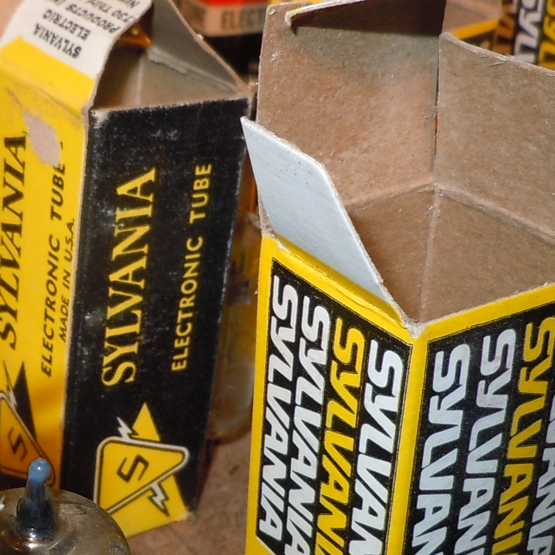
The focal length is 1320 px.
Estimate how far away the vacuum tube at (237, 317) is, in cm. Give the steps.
Endpoints: (249, 162), (214, 440)
True span ≈ 4.8 cm
Span in pixels = √((249 - 214)² + (440 - 162)²) = 280 px
Distance from the camera = focal length × true span / span in pixels = 1320 × 4.8 / 280 = 22.6 cm
